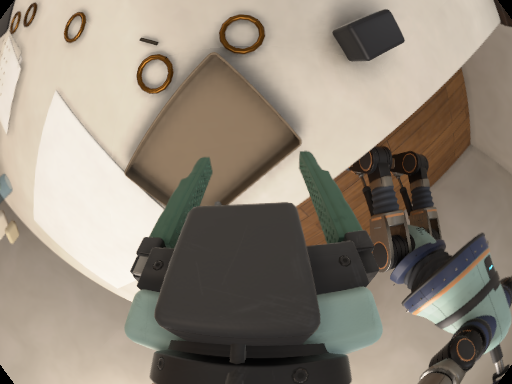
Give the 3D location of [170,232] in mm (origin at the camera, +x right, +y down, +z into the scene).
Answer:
(-44, 21, 88)

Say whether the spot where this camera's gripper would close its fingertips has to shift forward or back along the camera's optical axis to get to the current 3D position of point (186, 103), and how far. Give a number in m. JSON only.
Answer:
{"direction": "forward", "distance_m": 0.044}

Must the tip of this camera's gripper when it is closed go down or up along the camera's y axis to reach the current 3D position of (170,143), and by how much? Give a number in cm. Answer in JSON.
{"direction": "up", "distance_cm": 4.2}

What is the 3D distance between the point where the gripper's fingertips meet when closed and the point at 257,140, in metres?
0.09

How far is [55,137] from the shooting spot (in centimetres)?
19.6

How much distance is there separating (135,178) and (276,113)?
0.758ft

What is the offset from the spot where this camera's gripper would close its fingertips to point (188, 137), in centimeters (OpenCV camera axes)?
(-9.2, -4.8, 7.1)

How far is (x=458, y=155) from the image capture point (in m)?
1.08

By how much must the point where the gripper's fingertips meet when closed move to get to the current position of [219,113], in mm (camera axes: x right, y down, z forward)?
(-46, -74, 56)

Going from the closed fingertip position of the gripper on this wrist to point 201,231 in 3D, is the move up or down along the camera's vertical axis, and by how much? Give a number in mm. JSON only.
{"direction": "down", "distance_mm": 37}

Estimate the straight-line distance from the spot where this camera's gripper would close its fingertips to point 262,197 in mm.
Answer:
146

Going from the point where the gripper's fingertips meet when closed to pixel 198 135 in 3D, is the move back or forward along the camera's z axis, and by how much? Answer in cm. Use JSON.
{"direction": "forward", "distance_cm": 7.1}

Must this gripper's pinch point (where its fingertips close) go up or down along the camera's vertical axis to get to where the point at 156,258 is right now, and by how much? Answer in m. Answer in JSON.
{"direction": "down", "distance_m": 0.053}

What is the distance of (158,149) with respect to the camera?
0.24m

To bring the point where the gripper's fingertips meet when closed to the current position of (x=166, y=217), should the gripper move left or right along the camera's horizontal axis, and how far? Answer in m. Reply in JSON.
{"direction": "left", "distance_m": 0.050}

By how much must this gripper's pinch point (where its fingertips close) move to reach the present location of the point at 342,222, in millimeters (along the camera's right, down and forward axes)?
(44, 42, -82)

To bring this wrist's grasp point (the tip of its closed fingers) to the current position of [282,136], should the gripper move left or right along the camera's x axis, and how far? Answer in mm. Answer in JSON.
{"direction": "right", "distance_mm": 37}

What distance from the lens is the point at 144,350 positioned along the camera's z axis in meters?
0.89

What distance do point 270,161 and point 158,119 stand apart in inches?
6.47

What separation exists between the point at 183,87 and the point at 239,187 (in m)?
0.17
